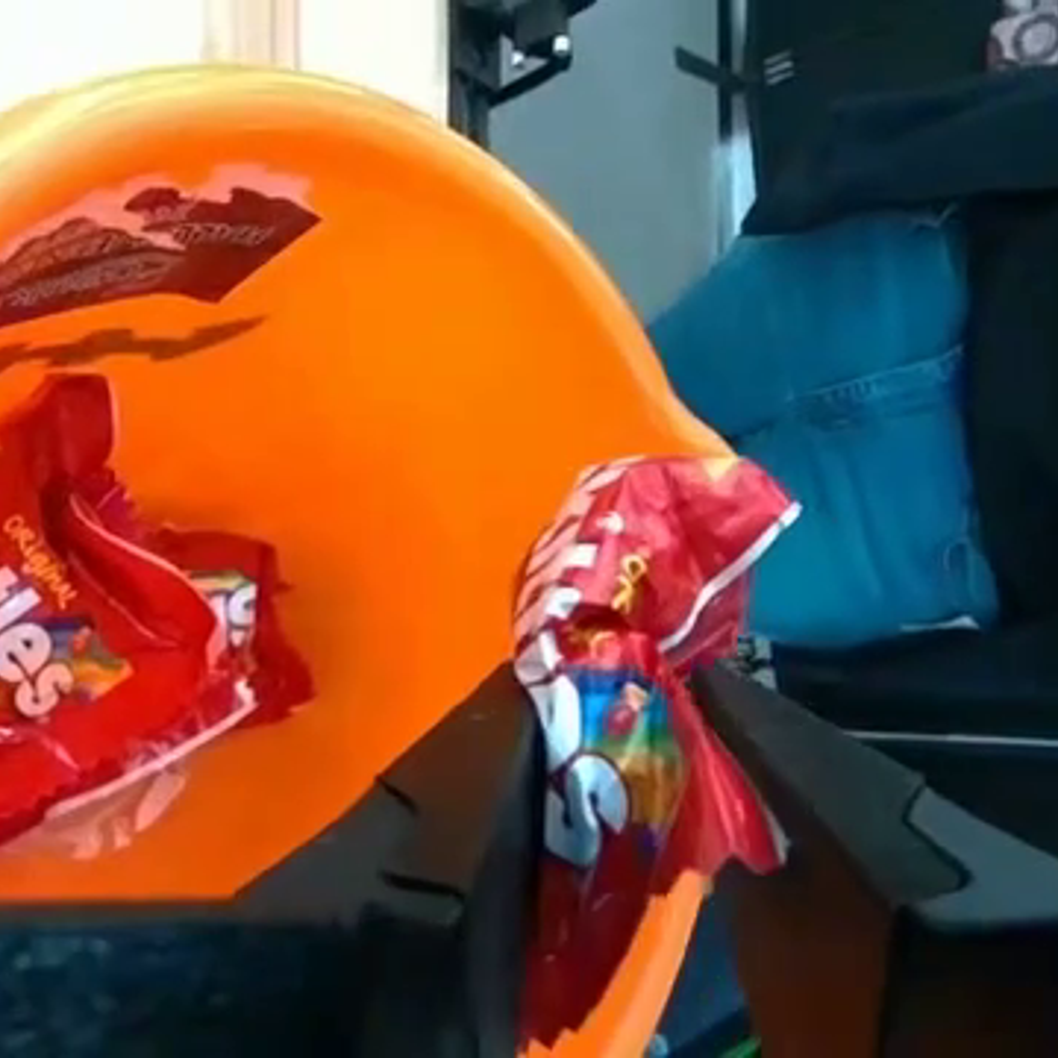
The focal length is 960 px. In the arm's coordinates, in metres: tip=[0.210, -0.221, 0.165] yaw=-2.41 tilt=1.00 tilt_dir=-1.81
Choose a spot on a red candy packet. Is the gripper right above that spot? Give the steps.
Red candy packet: pixel (621, 692)
Going straight down, the gripper lands at: (88, 694)
Gap right in the image ≈ -0.014 m (as if seen from straight overhead; perspective puts the point's pixel right of the landing spot)
Gap up in the image ≈ 0.002 m
Image right, in the arm's axes = (cos(yaw), sin(yaw)) = (cos(-2.41), sin(-2.41)) = (-0.744, -0.668)
Image up, in the arm's axes = (-sin(yaw), cos(yaw)) = (0.668, -0.744)
Move = gap right × image right + gap up × image up = -0.014 × (-0.744, -0.668) + 0.002 × (0.668, -0.744) = (0.012, 0.008) m
Goal = tip + move = (0.210, -0.221) + (0.012, 0.008) = (0.222, -0.213) m
Distance to move = √(0.012² + 0.008²) = 0.014 m
Lined up (within 0.02 m)? 0.014 < 0.02, so yes
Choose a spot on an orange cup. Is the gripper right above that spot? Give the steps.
Orange cup: pixel (380, 324)
Going straight down, the gripper lands at: (88, 694)
Gap right in the image ≈ 0.021 m
Gap up in the image ≈ 0.068 m
Image right, in the arm's axes = (cos(yaw), sin(yaw)) = (cos(-2.41), sin(-2.41)) = (-0.744, -0.668)
Image up, in the arm's axes = (-sin(yaw), cos(yaw)) = (0.668, -0.744)
Move = gap right × image right + gap up × image up = 0.021 × (-0.744, -0.668) + 0.068 × (0.668, -0.744) = (0.030, -0.065) m
Goal = tip + move = (0.210, -0.221) + (0.030, -0.065) = (0.240, -0.286) m
Distance to move = √(0.030² + (-0.065)²) = 0.072 m
Lined up (within 0.02 m)? 0.072 ≥ 0.02, so no
